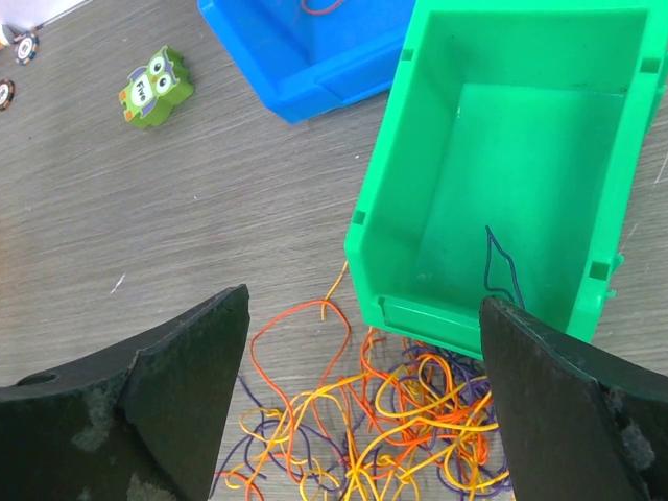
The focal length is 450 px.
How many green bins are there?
One.
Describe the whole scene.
Two black gripper fingers reach over a grey wood-grain surface toward a tangled pile of orange, yellow and purple strings. A green bin with a dark string inside sits beside the pile, and part of a blue bin holding a reddish string is at the top. A small green owl figure and a few small round items lie toward the upper left.
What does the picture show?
A gripper's view of colourful strings on a grey wood-grain surface, with a green bin, a blue bin and a small owl figure nearby.
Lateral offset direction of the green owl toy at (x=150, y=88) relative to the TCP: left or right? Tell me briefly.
Should be left.
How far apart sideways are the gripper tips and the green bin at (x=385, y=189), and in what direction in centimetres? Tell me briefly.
1.0 cm to the right, approximately.
